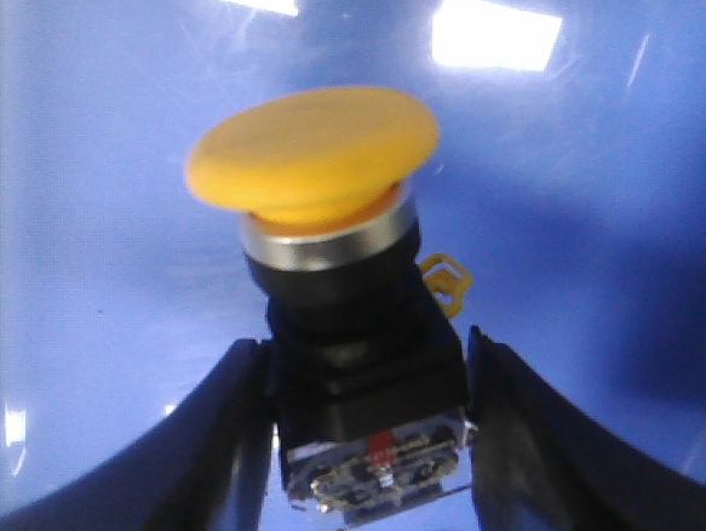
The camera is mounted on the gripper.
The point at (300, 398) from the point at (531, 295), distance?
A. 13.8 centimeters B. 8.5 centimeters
B
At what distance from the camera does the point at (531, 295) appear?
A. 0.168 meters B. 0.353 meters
A
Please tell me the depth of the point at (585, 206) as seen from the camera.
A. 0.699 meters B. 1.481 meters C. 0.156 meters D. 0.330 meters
C
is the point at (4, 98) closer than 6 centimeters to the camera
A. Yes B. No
B
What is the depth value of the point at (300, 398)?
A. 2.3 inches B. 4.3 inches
B
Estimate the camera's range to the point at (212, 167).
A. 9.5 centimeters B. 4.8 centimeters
A
